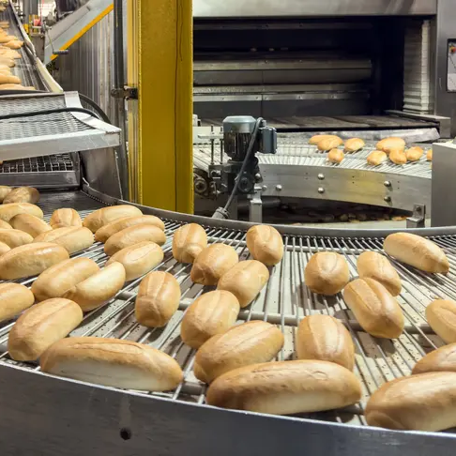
1. the baked bread roll at (285, 387) how wide
Use centimetres.
5.8 cm
2. What is the longest dimension of the baked bread roll at (285, 387), in centimetres?
17.0 cm
3. Can you tell how far the baked bread roll at (285, 387) is from the camera, in centimetres?
110.1 cm
